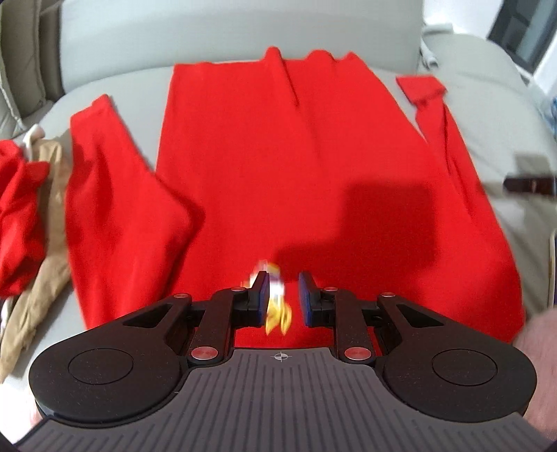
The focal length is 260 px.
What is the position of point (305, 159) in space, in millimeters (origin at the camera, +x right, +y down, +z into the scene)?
(25, -69, 302)

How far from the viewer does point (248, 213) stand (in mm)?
255

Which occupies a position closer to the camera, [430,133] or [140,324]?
[140,324]

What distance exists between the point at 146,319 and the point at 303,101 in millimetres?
366

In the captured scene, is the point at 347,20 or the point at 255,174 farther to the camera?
the point at 347,20

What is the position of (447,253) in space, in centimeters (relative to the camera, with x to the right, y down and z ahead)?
(16.9, 3.7, 22.9)

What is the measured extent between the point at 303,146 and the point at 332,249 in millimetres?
143

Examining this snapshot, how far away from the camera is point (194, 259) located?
214mm

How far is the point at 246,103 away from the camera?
358mm

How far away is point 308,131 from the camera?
1.075ft

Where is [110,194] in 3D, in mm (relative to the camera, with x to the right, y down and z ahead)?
(-211, -28, 261)

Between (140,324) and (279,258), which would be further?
(279,258)

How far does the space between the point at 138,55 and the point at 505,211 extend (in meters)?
0.758

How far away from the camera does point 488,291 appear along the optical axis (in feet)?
0.663

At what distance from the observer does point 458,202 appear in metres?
0.271

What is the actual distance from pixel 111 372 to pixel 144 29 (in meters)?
0.626

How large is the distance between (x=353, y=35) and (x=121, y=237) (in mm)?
551

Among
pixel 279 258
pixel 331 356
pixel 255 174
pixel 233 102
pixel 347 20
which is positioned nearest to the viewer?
pixel 331 356

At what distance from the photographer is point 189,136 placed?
1.046ft

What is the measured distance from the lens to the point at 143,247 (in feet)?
0.676

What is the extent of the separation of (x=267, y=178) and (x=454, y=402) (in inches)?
10.49

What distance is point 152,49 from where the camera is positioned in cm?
42.4

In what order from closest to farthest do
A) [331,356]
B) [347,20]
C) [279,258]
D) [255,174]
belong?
[331,356]
[279,258]
[255,174]
[347,20]
